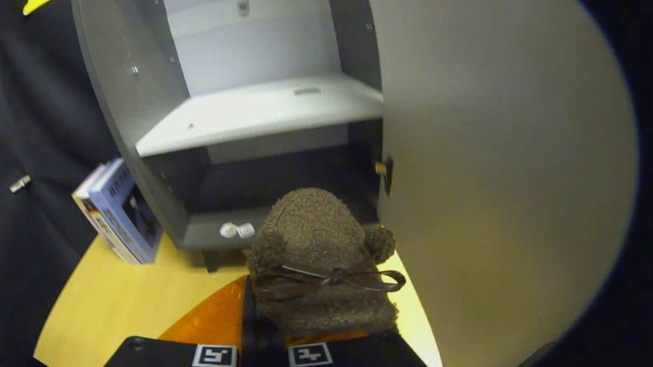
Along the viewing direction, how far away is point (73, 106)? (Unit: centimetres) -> 44.1 centimetres
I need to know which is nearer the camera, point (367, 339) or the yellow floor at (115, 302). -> point (367, 339)
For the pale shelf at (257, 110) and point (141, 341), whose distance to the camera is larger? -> the pale shelf at (257, 110)
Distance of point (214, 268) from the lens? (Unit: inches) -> 19.0 inches
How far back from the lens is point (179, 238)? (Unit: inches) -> 14.8 inches
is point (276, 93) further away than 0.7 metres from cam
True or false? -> false
